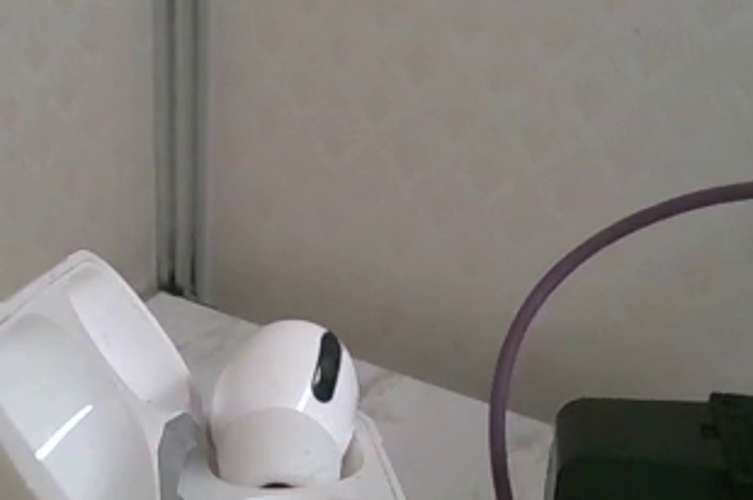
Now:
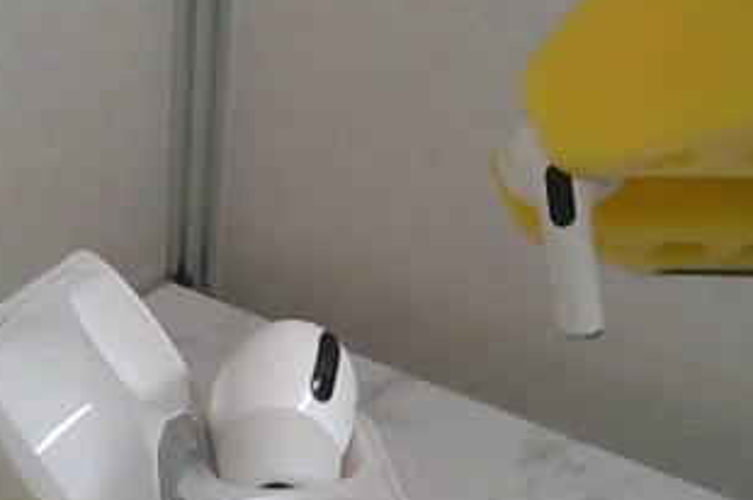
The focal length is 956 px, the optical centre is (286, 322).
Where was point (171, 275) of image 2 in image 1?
[161, 285]
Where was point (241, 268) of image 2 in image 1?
[229, 275]
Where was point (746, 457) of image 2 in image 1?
hidden
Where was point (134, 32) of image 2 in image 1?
[117, 53]
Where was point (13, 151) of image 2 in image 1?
[4, 172]
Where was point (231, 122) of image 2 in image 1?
[214, 135]
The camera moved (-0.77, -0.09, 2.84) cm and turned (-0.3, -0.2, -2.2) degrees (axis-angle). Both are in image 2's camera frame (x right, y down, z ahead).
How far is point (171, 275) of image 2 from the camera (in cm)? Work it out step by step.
In image 1: (161, 285)
Lens distortion: small
Corrected for the turn = (161, 285) rotated by (0.3, 0.2, 2.2) degrees = (166, 275)
Shift in x = 166 - 171 = -5 px, too small to triangulate
Depth ≈ 90.7 cm
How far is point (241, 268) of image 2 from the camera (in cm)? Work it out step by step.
In image 1: (229, 275)
Lens distortion: small
Corrected for the turn = (229, 275) rotated by (0.3, 0.2, 2.2) degrees = (234, 268)
Shift in x = 234 - 241 = -7 px, too small to triangulate
Depth ≈ 89.4 cm
